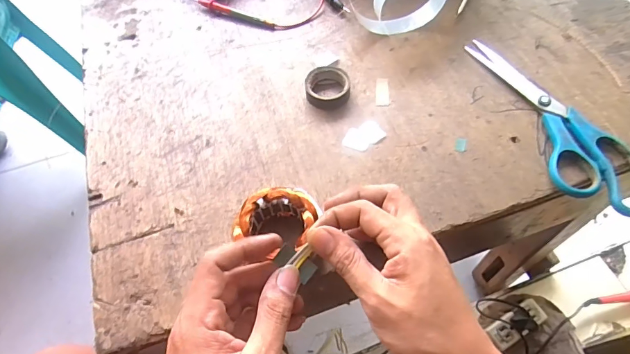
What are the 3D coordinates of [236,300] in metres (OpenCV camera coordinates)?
(-0.055, 0.087, 0.279)

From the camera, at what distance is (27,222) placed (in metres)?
1.15

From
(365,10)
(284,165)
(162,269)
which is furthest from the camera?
(365,10)

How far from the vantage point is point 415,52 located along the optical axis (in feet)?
1.47

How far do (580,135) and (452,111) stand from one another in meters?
0.12

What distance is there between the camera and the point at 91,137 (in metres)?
0.42

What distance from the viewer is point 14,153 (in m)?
1.27

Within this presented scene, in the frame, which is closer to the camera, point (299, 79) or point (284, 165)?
point (284, 165)

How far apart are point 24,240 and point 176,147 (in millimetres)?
1008

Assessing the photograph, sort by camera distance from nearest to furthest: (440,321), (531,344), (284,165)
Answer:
(440,321) < (284,165) < (531,344)

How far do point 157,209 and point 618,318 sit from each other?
847 mm

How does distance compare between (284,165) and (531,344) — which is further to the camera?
(531,344)

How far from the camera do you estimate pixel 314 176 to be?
375mm

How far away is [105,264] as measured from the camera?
34.6cm

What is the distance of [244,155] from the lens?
15.46 inches

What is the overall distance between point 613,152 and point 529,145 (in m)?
0.07

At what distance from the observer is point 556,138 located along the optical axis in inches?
14.45

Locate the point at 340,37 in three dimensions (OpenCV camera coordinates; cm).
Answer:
(3.0, -16.9, 47.0)

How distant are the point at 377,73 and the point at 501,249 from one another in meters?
0.52

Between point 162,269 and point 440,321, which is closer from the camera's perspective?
point 440,321

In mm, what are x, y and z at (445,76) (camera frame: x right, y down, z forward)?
(143, -110, 427)

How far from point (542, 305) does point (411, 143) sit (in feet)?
1.85

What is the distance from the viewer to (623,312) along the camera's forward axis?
29.25 inches
